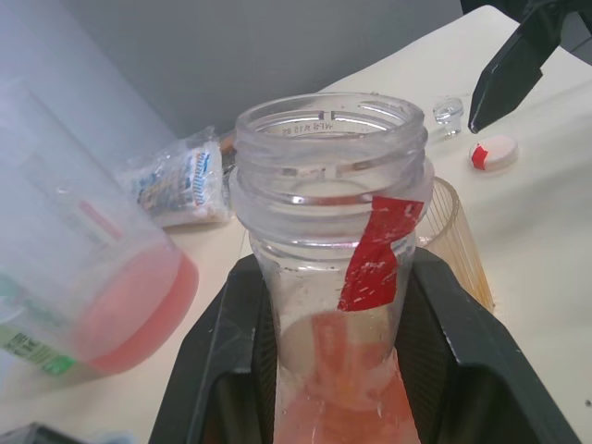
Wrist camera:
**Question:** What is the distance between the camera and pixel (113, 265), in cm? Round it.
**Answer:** 34cm from the camera.

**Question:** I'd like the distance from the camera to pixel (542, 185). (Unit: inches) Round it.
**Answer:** I'd estimate 11in.

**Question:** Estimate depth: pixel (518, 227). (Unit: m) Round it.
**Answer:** 0.26m from the camera.

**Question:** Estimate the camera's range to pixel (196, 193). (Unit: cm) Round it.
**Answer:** 48cm from the camera.

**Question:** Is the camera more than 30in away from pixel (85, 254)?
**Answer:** nope

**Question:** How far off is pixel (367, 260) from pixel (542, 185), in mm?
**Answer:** That's roughly 273mm.

